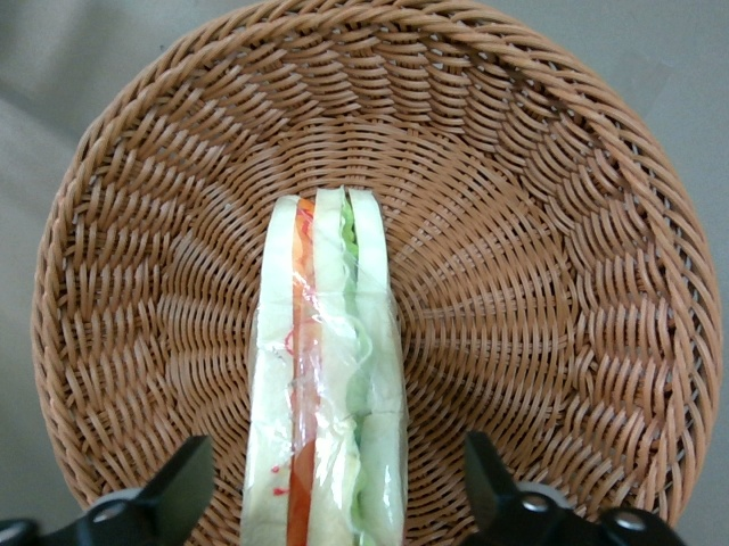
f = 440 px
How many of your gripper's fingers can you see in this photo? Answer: Two gripper fingers are visible.
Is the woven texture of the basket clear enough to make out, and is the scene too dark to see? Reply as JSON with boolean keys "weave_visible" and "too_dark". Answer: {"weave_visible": true, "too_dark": false}
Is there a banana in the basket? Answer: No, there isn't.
How much depth separates the sandwich seen at (328,375) from the surface at (62,58)? Answer: 12.0 cm
